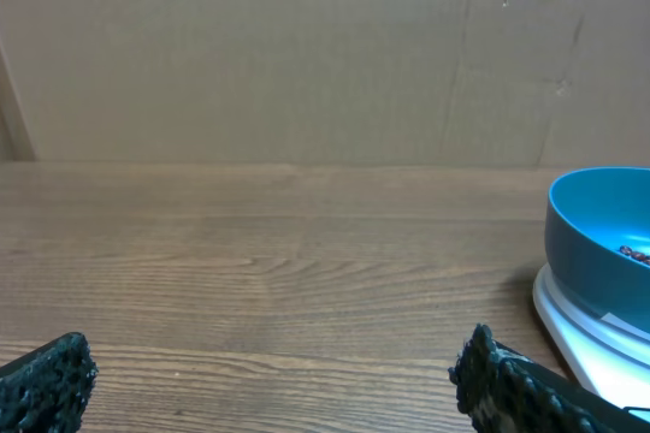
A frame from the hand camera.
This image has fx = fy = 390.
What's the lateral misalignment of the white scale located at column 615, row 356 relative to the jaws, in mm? 223 mm to the right
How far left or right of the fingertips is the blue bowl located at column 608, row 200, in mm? 279 mm to the right
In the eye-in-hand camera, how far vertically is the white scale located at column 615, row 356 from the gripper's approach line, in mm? 126 mm down
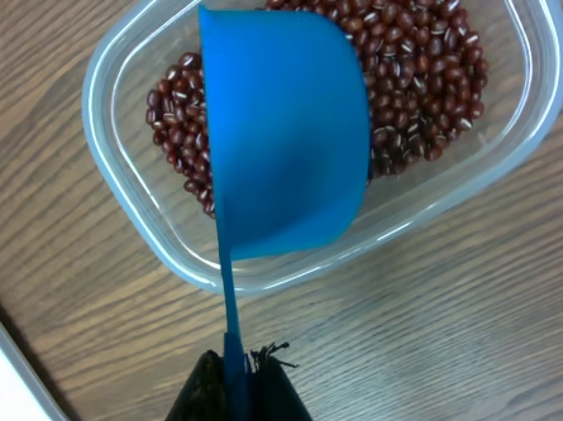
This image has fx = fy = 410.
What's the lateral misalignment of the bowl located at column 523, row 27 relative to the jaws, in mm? 88 mm to the right
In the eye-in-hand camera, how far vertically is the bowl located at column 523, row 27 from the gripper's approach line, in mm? 75 mm up
